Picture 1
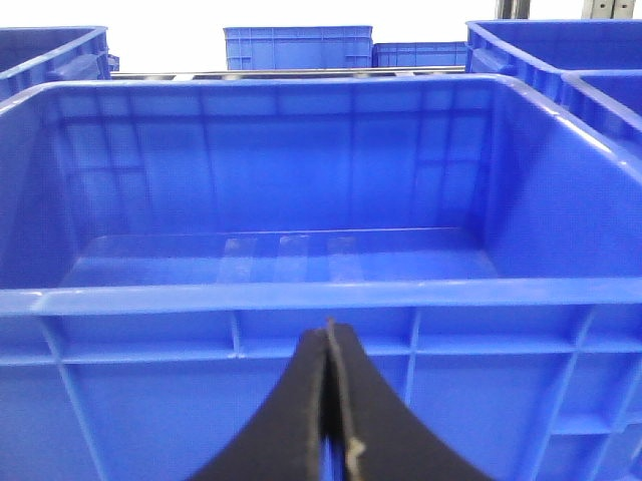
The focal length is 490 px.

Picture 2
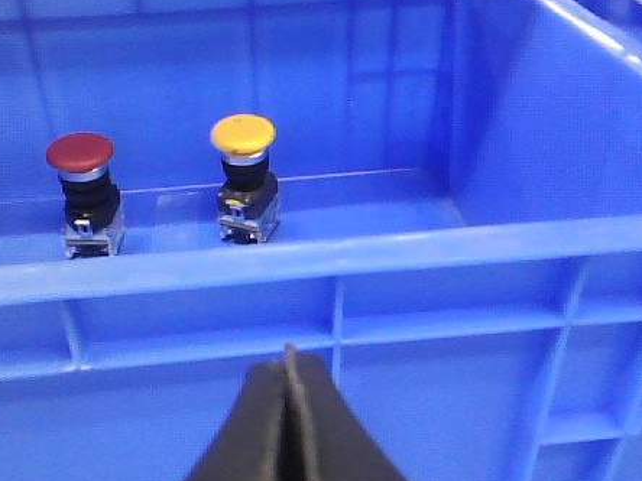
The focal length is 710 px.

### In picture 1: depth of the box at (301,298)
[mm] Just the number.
178

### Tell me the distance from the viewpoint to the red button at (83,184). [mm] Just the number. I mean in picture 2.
408

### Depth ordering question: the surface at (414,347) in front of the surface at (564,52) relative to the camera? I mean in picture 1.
Yes

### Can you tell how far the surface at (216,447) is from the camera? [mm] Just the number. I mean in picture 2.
86

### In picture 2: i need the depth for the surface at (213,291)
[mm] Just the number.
178

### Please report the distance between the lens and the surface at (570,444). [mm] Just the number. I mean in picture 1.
229

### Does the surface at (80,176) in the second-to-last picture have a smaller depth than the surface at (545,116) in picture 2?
No

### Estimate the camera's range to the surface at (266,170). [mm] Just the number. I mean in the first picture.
486

